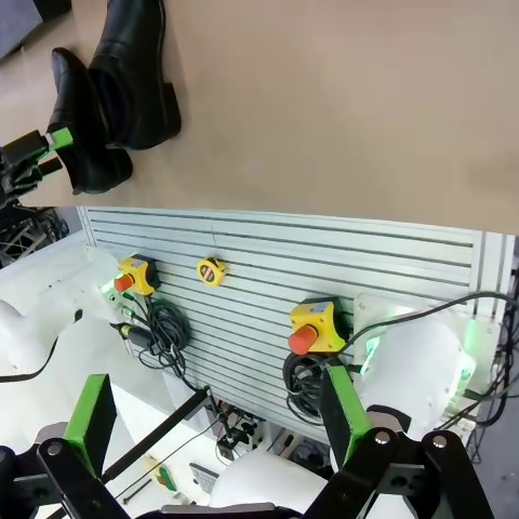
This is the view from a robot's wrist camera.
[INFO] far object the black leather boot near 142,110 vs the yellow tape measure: yellow tape measure
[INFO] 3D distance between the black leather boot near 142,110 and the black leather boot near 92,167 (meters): 0.156
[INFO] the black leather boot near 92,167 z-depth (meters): 0.559
